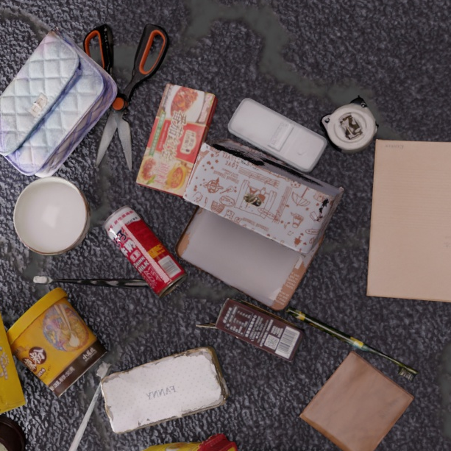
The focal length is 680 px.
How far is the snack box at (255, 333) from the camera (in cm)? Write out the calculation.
Edge pixels: (197, 324), (292, 360)
True size parallel to the image plane ≈ 13.2 cm
Apparent size = sqrt((292 - 197)^2 + (360 - 324)^2) = 102 px
Depth = focal length * true size / apparent size = 680 * 13.2 / 102 = 88.0 cm
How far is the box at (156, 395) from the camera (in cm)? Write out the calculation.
Edge pixels: (104, 407), (221, 372)
True size parallel to the image plane ≈ 16.9 cm
Apparent size = sqrt((221 - 104)^2 + (407 - 372)^2) = 122 px
Depth = focal length * true size / apparent size = 680 * 16.9 / 122 = 94.2 cm
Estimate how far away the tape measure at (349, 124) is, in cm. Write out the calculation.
Edge pixels: (329, 141), (373, 114)
True size parallel to the image plane ≈ 6.9 cm
Apparent size = sqrt((373 - 329)^2 + (141 - 114)^2) = 52 px
Depth = focal length * true size / apparent size = 680 * 6.9 / 52 = 90.2 cm
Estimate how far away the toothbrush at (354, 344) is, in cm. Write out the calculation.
Edge pixels: (287, 307), (415, 376)
True size parallel to the image plane ≈ 19.4 cm
Apparent size = sqrt((415 - 287)^2 + (376 - 307)^2) = 145 px
Depth = focal length * true size / apparent size = 680 * 19.4 / 145 = 91.0 cm
